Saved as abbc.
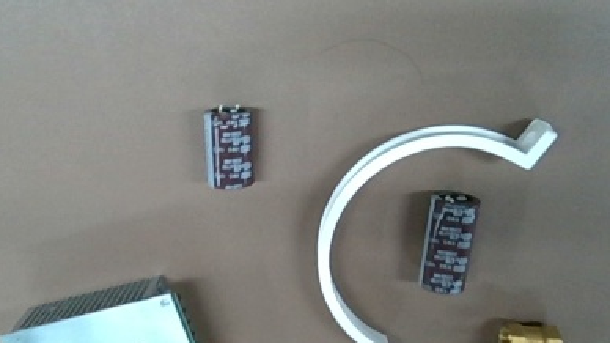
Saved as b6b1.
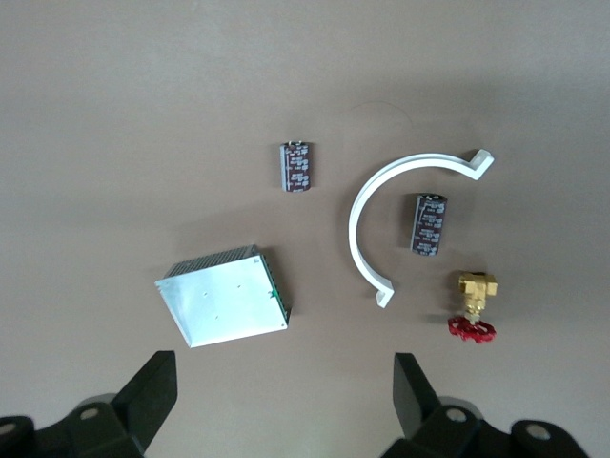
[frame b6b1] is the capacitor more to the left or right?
right
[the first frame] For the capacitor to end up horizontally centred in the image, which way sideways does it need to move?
left
